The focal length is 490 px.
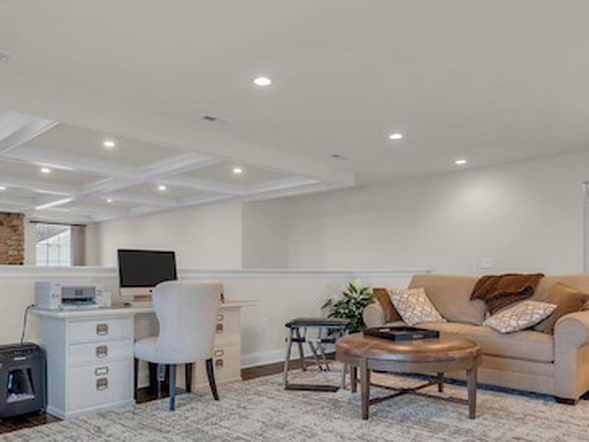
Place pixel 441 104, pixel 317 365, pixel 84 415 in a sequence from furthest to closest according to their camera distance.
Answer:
pixel 317 365 → pixel 441 104 → pixel 84 415

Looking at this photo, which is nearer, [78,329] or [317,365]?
[78,329]

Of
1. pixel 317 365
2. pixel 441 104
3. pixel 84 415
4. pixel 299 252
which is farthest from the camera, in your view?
pixel 299 252

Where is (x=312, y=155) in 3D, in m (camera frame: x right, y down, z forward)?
(0.23, -0.77, 5.96)

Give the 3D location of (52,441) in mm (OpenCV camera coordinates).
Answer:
(-1466, 1343, 2908)

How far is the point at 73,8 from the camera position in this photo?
8.95 feet

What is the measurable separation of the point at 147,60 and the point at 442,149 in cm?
340

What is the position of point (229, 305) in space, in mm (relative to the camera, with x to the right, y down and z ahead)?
(-598, 806, 4544)

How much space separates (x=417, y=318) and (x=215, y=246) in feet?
16.1

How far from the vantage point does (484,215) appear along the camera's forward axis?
20.6ft

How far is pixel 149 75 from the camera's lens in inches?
142

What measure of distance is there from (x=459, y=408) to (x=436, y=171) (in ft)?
12.8

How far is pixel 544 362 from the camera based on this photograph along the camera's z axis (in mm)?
3655

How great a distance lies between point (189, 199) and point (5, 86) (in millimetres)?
5194

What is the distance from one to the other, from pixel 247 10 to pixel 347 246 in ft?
17.8

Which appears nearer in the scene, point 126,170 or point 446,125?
point 446,125

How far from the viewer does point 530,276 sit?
4.51 metres

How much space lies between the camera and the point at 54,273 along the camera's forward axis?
13.2ft

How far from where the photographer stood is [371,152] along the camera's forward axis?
5709 millimetres

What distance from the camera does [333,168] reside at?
6.42m

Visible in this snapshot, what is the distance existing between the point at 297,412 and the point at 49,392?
184 centimetres

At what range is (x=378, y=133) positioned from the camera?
4.96m
